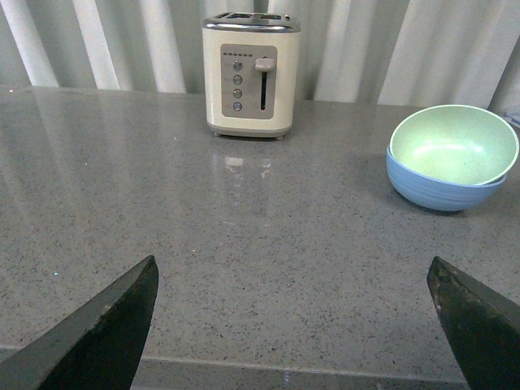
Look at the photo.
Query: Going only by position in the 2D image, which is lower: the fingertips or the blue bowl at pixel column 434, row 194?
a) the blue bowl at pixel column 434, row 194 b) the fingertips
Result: b)
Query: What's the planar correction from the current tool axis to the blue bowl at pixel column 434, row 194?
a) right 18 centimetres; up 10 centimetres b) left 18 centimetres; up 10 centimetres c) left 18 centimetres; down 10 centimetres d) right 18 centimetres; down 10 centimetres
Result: d)
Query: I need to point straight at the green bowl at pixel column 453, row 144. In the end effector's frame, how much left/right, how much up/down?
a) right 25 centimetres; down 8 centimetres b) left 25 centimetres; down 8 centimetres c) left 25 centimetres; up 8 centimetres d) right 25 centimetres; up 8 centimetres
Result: a)
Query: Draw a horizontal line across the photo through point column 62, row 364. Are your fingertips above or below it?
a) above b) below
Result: a)
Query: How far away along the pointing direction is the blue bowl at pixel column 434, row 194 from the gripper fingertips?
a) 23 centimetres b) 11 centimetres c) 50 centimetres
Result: a)
